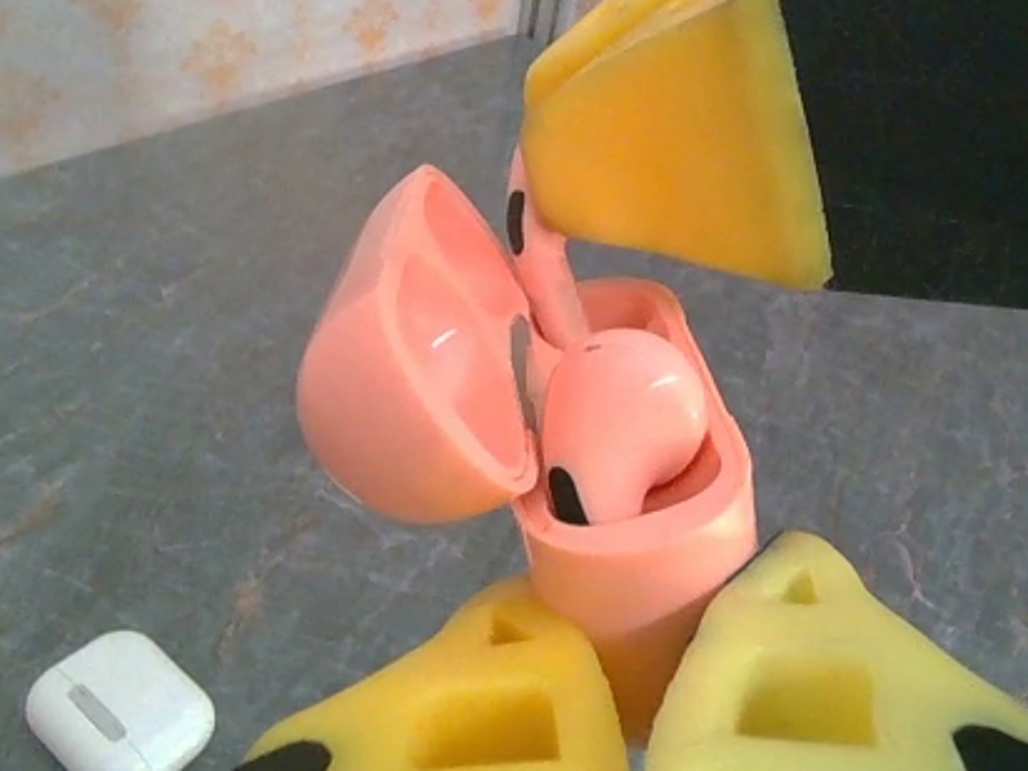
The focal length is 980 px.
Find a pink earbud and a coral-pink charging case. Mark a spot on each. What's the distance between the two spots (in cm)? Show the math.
Pink earbud: pixel (625, 425), depth ~ 8.3 cm
Coral-pink charging case: pixel (412, 420), depth ~ 7.2 cm
Gap in the image plane ~ 1.6 cm
Depth gap = 8.3 - 7.2 = 1.1 cm
Total distance = sqrt(gap in the image plane**2 + depth gap**2) = sqrt(1.6**2 + 1.1**2) = 1.9 cm
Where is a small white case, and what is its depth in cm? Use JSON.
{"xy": [126, 719], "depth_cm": 33.2}
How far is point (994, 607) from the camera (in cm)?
48.3
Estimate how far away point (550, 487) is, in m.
0.083
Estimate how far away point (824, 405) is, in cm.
58.5
